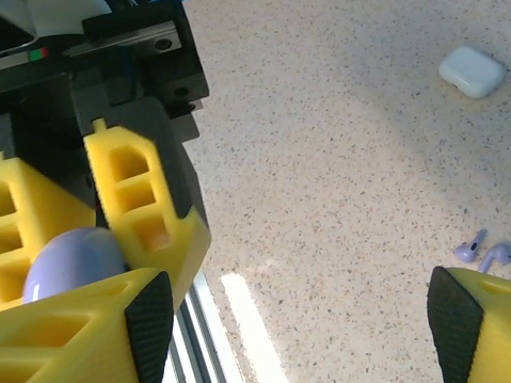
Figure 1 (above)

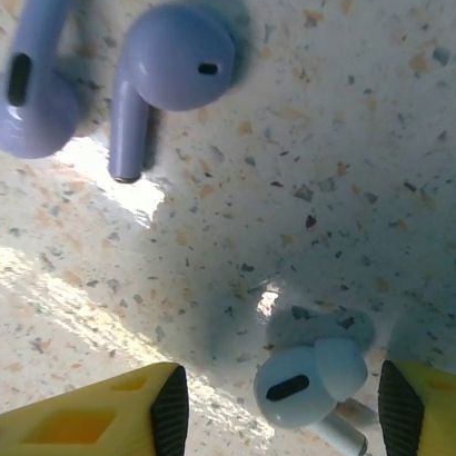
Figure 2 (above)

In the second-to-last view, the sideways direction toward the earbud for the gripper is right.
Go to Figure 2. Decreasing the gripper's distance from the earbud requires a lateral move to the left.
